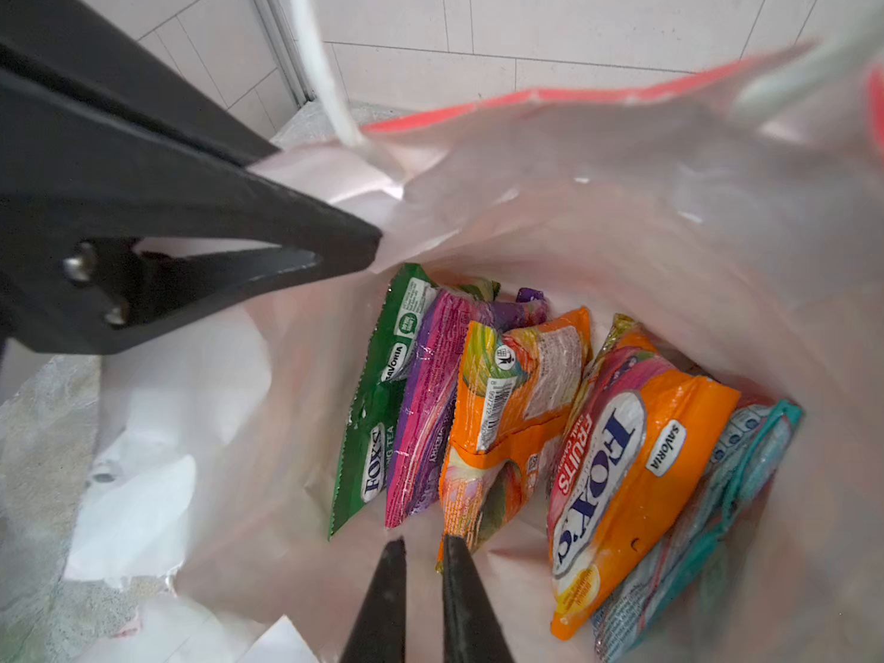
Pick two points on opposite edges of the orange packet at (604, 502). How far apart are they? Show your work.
Real size ≈ 11.8 cm
Opposite edges: (556, 600), (673, 366)
Apparent size = sqrt((673 - 556)^2 + (600 - 366)^2) = 262 px
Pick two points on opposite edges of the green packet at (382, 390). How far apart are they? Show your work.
Real size ≈ 13.1 cm
Opposite edges: (348, 518), (416, 264)
Apparent size = sqrt((416 - 348)^2 + (518 - 264)^2) = 263 px
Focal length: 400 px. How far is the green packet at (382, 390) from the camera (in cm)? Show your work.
Depth = focal length * real size / apparent size = 400 * 13.1 / 263 = 19.9 cm
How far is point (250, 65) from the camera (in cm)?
64.5
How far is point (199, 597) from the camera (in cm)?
15.3
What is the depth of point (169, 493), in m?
0.135
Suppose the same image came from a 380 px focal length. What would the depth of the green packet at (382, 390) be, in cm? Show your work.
Depth = focal length * real size / apparent size = 380 * 13.1 / 263 = 18.9 cm
